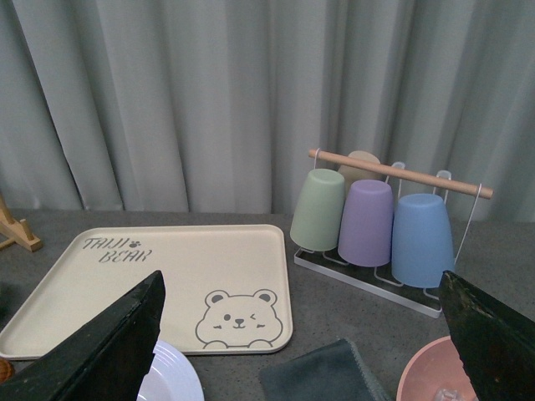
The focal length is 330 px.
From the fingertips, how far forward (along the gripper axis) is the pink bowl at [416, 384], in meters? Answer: about 0.109 meters
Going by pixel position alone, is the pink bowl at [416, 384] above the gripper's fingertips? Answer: no
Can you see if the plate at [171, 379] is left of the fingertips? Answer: yes
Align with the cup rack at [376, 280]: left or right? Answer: right
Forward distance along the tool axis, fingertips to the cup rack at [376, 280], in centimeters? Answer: about 30.7 centimeters
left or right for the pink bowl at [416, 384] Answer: right
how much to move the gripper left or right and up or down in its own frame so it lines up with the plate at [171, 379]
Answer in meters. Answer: left 0.113 meters / down 0.275 meters
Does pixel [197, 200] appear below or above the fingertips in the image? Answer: above
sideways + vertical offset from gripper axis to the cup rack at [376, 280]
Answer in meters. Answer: right 0.157 meters / down 0.286 meters
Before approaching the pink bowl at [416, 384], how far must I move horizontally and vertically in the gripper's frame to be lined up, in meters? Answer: right 0.132 meters / down 0.234 meters
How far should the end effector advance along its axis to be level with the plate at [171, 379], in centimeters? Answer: about 13.9 centimeters
